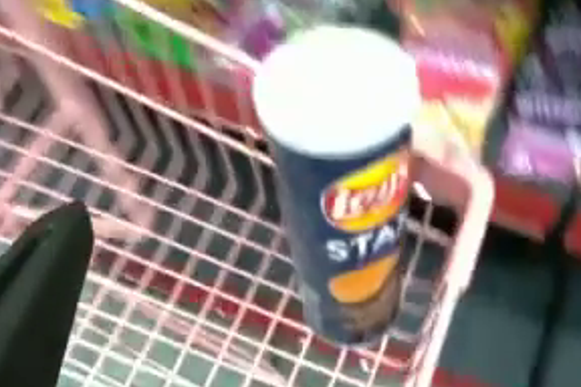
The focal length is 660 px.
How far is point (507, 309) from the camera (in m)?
1.03
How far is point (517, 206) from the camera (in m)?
0.64
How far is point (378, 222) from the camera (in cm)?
32.5
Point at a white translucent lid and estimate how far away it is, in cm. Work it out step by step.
Pixel: (335, 83)
Edge pixels: (253, 91), (418, 91)
Span in pixels = 418 - 253 = 165 px
Real span ≈ 7.2 cm
Depth = focal length · real span / span in pixels = 660 · 7.2 / 165 = 28.8 cm
